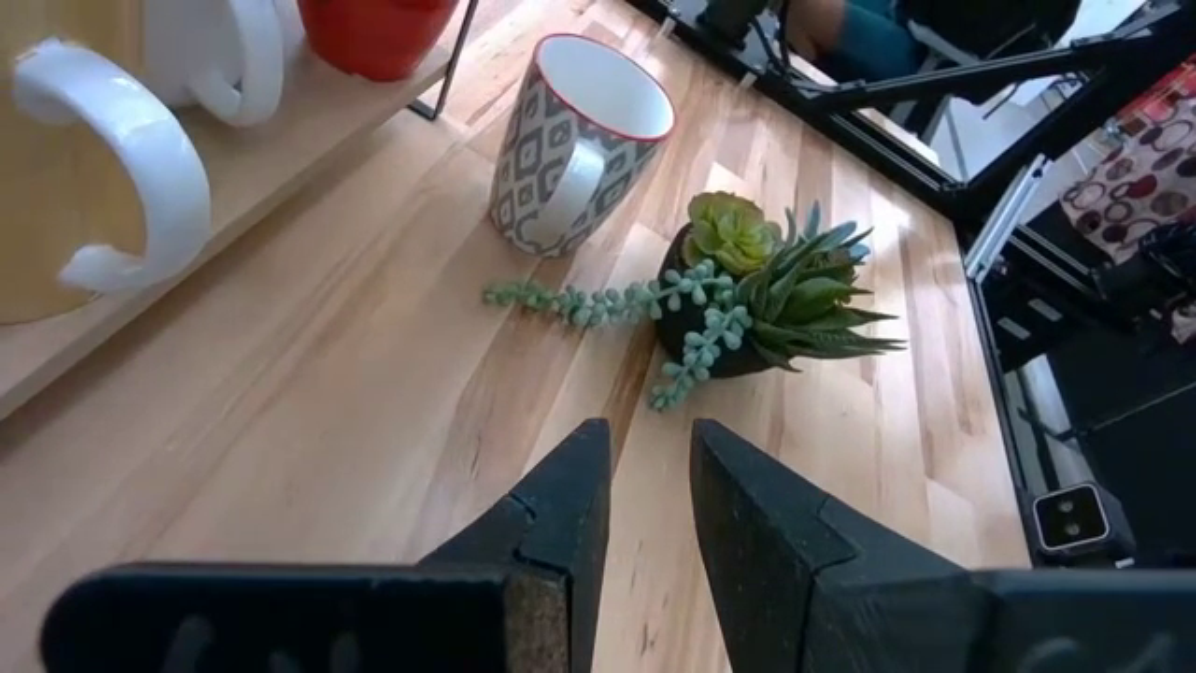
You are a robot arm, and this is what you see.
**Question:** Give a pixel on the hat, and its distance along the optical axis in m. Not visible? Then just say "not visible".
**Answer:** not visible

**Question:** Give a pixel on the patterned mug, and its distance along the optical axis in m. Not visible? Then just say "not visible".
**Answer:** <569, 139>, 0.297 metres

